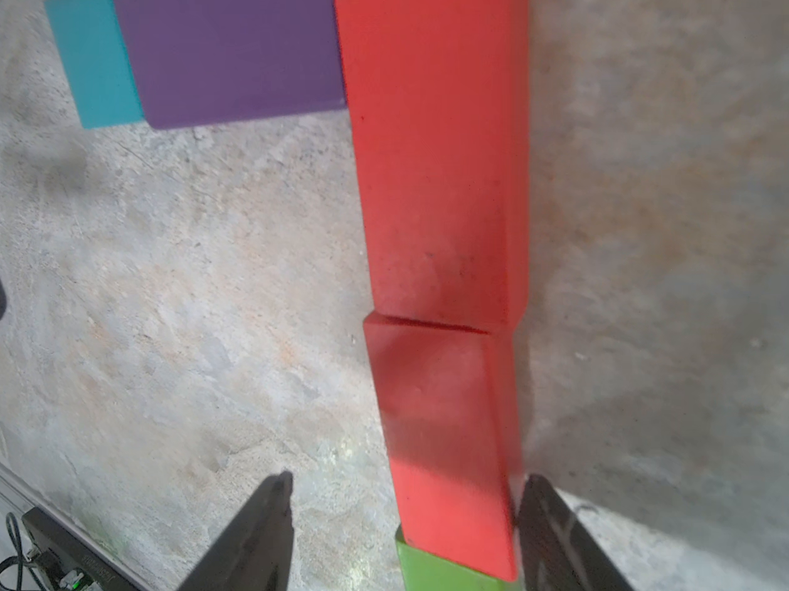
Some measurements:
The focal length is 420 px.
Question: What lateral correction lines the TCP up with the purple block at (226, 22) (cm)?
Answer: 3.7 cm left

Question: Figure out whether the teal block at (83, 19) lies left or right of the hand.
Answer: Left

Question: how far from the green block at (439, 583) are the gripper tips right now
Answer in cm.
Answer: Approx. 3.5 cm

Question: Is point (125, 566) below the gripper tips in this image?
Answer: Yes

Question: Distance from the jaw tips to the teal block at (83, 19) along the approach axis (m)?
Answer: Approx. 0.054 m

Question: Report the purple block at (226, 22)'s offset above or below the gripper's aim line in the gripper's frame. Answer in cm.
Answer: 8.8 cm up

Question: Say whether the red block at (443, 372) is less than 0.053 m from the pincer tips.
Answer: Yes

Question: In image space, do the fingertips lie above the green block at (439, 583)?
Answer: Yes

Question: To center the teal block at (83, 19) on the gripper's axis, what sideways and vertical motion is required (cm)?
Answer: 8.1 cm left and 8.9 cm up

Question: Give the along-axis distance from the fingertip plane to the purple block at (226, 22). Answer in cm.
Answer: Approx. 3.2 cm

